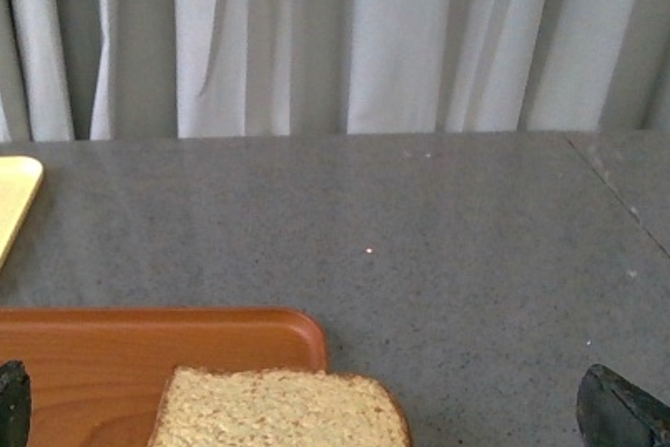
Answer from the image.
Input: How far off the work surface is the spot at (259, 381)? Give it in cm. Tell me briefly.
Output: It's 2.5 cm up.
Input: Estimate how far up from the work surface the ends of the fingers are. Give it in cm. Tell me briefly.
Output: The drop is 24.2 cm.
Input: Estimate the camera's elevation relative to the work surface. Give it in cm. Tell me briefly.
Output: The camera is at 31.8 cm.
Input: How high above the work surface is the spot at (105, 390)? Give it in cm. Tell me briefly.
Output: It's 0.0 cm up.
